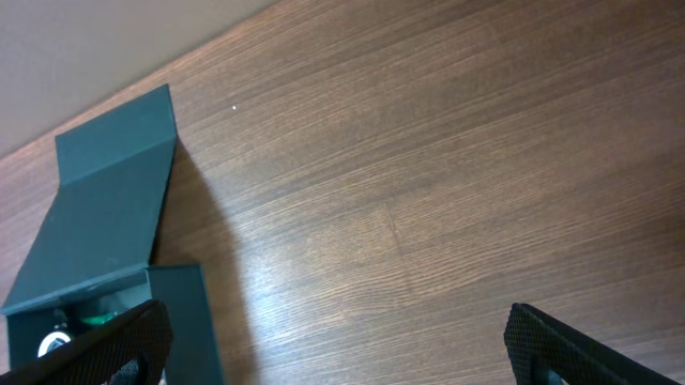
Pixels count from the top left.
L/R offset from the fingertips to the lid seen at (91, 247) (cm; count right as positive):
-27.4
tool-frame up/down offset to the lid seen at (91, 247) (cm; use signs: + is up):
-14.2
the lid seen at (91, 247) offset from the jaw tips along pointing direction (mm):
244
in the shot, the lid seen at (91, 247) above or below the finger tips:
above
